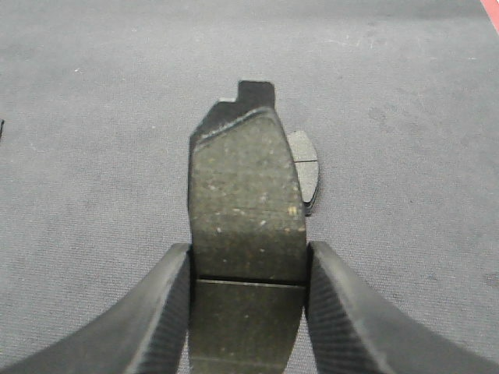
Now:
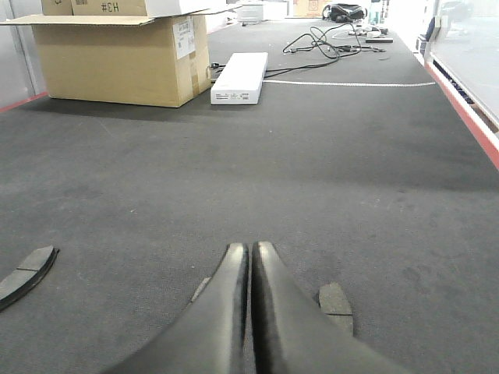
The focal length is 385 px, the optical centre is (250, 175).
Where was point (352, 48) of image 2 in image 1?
out of view
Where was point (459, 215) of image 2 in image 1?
[430, 46]
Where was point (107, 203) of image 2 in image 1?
[47, 63]
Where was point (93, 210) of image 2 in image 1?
[32, 73]
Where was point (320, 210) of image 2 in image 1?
[285, 54]
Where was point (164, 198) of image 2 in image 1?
[110, 52]
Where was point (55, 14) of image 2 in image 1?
out of view
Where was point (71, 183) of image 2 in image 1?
out of view
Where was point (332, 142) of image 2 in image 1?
out of view
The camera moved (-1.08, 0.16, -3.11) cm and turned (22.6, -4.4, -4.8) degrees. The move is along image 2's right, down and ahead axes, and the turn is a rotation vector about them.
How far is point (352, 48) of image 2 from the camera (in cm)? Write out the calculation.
Same point in image 1: out of view, so can't triangulate
Depth by eye ≈ 194.0 cm
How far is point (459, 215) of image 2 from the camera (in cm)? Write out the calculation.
Same point in image 1: (430, 46)
Lens distortion: small
Corrected for the turn = (430, 46) rotated by (-22.6, 4.4, 4.8) degrees = (463, 217)
Disparity in x = 463 − 459 = 4 px, too small to triangulate
Depth by eye ≈ 60.3 cm
